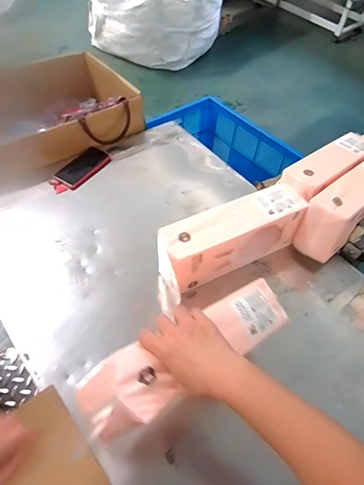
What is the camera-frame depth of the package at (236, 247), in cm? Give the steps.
Edge pixels: (158, 287), (307, 203)
Actual size across the line of sight ~ 39.0 cm
Apparent size = sqrt((307 - 158)**2 + (287 - 203)**2) = 171 px
Focal length ~ 350 px
Distance = focal length * actual size / apparent size = 350 * 39.0 / 171 = 79.8 cm
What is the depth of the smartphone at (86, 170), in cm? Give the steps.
Edge pixels: (62, 183), (105, 151)
Actual size across the line of sight ~ 15.3 cm
Apparent size = sqrt((105 - 62)**2 + (183 - 151)**2) = 54 px
Distance = focal length * actual size / apparent size = 350 * 15.3 / 54 = 99.2 cm
